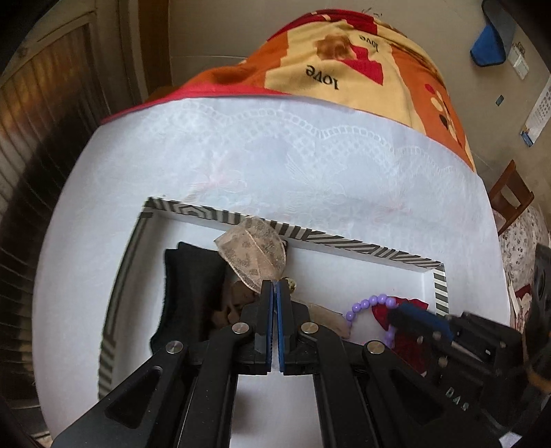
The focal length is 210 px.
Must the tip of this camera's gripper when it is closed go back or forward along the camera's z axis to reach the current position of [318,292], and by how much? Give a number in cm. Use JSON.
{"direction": "forward", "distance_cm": 6.3}

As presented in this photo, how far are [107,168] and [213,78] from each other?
0.572 ft

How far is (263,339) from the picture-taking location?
0.243 feet

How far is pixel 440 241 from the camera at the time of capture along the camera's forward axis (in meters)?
0.255

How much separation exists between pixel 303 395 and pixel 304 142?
259 mm

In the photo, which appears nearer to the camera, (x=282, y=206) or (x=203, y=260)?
(x=203, y=260)

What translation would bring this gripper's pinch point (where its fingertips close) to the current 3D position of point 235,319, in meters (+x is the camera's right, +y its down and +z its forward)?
(-0.029, 0.029, 0.011)

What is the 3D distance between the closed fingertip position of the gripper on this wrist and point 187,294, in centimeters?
6.6

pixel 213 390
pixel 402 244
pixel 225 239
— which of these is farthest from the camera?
pixel 402 244

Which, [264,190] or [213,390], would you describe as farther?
[264,190]

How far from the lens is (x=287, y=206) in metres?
0.214

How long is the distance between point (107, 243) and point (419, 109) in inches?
19.74

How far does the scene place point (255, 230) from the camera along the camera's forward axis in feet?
0.521

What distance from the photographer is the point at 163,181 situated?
200 millimetres

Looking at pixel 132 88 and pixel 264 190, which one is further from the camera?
pixel 132 88

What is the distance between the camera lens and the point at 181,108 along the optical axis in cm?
20.3

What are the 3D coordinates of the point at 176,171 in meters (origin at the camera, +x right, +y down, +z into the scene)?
(-0.106, -0.063, 0.202)

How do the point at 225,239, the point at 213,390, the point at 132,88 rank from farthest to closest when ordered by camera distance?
the point at 132,88 → the point at 225,239 → the point at 213,390

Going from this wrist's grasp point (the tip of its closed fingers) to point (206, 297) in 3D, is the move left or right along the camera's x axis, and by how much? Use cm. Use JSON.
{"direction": "left", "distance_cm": 4.9}

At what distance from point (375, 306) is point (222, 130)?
249mm

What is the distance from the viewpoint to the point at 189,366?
61mm

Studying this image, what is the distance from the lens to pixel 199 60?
411mm

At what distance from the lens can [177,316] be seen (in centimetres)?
13.6

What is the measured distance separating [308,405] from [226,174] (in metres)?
0.241

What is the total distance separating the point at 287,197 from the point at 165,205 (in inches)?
4.71

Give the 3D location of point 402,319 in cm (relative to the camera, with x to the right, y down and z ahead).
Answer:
(10.0, 7.0, 13.5)

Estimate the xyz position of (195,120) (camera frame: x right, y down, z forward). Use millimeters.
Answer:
(-91, -126, 205)
